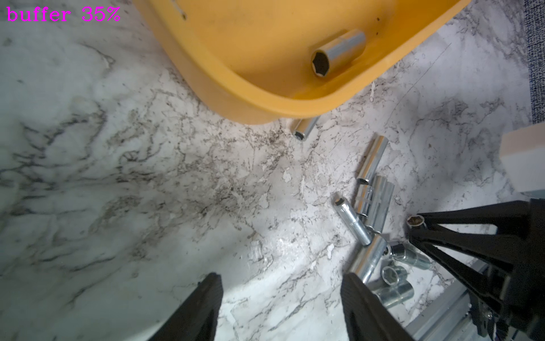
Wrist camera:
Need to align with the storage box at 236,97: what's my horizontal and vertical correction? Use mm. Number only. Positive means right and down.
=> [-13, -81]
